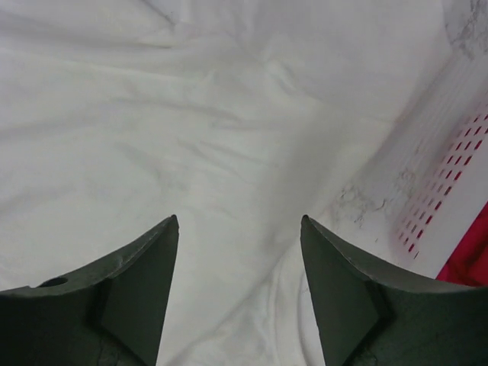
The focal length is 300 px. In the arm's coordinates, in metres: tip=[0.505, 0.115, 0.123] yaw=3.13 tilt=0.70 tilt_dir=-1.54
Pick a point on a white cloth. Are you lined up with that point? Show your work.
White cloth: pixel (226, 114)
Spot straight below the gripper: (244, 187)
Gap right in the image: about -0.015 m
Gap up in the image: about 0.060 m
Image right, in the arm's axes = (cos(yaw), sin(yaw)) = (cos(3.13), sin(3.13)) = (-1.000, 0.012)
Image up, in the arm's axes = (-sin(yaw), cos(yaw)) = (-0.012, -1.000)
Move = gap right * image right + gap up * image up = -0.015 * (-1.000, 0.012) + 0.060 * (-0.012, -1.000) = (0.014, -0.060) m
Target = tip + move = (0.505, 0.115) + (0.014, -0.060) = (0.519, 0.055) m
Length of the move = sqrt(0.014^2 + (-0.060)^2) = 0.062 m
Lined up (within 0.02 m)? 0.062 >= 0.02, so no
